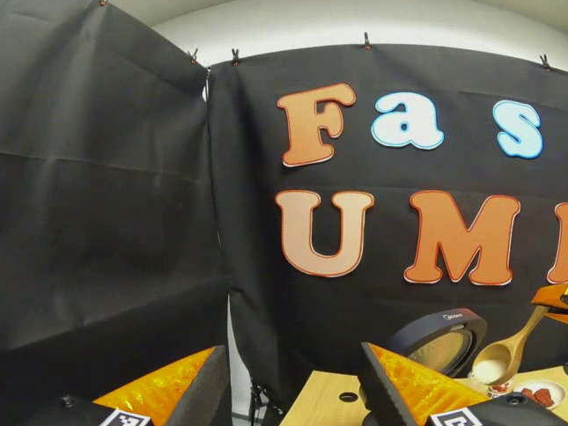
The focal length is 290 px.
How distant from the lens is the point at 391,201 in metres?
0.819

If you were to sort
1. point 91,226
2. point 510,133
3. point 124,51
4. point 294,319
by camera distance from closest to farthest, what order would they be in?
point 91,226 < point 124,51 < point 510,133 < point 294,319

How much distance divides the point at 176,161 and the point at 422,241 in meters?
0.823

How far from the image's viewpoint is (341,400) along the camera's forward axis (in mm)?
657

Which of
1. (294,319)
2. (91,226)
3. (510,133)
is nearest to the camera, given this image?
(91,226)

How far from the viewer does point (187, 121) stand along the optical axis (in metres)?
0.931

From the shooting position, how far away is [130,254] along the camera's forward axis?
626mm

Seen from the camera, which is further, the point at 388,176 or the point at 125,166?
the point at 388,176

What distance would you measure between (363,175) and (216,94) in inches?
28.41

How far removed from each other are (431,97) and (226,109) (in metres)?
0.778

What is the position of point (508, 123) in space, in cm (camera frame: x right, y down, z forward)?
(75.5, -36.3, 68.5)

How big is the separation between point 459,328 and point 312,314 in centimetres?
66.3

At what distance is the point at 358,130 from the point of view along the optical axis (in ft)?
2.871

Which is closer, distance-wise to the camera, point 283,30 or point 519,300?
point 519,300

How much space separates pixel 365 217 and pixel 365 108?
0.423 m

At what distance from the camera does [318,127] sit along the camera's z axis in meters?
0.926

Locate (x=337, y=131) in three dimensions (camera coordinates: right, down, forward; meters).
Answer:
(0.179, -0.313, 0.900)

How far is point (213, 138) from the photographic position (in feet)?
3.482

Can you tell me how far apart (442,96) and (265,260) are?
936 millimetres

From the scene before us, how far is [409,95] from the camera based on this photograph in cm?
81.7

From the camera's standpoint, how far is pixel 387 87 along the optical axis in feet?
2.778

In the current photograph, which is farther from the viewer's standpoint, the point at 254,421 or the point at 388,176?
the point at 254,421

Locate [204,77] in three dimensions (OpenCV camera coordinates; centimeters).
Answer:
(-34.1, -67.2, 105.4)
